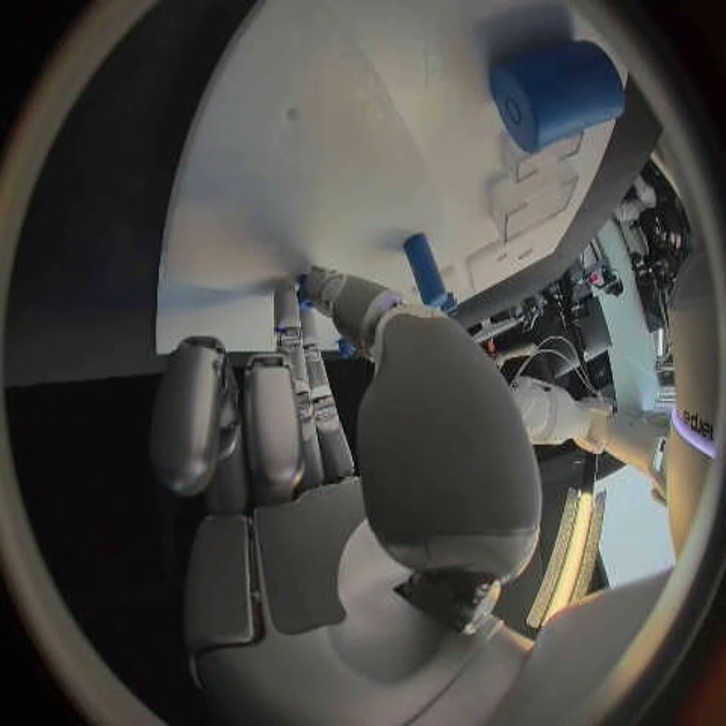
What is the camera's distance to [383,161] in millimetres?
76

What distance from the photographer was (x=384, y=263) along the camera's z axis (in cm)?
15.0

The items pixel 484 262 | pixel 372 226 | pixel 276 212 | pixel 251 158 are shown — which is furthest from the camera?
pixel 484 262

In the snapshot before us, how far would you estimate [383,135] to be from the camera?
6.5cm

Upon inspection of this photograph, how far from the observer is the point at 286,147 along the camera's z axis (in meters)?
0.057

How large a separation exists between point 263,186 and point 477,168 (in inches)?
4.56

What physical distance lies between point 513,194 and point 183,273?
0.205 metres

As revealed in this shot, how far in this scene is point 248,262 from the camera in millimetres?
100

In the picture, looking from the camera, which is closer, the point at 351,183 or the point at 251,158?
the point at 251,158

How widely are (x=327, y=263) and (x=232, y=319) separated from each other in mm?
86

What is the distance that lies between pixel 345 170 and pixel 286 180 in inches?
1.03

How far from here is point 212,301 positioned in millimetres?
113

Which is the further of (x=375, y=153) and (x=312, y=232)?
(x=312, y=232)

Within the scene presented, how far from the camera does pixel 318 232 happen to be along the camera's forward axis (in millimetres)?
101

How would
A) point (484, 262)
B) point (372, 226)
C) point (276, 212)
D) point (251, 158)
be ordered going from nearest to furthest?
1. point (251, 158)
2. point (276, 212)
3. point (372, 226)
4. point (484, 262)

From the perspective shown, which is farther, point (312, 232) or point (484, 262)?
point (484, 262)

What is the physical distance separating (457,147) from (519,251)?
0.610ft

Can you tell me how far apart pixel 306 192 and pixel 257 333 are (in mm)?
134

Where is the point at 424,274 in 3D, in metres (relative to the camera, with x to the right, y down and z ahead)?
(0.040, -0.043, 0.115)

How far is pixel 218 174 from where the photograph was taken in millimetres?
54

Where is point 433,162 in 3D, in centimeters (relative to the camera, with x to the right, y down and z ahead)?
(3.9, -8.3, 8.1)

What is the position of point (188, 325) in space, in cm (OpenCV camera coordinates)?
(-12.9, -2.3, 12.3)

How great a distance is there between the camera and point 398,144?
2.75 inches
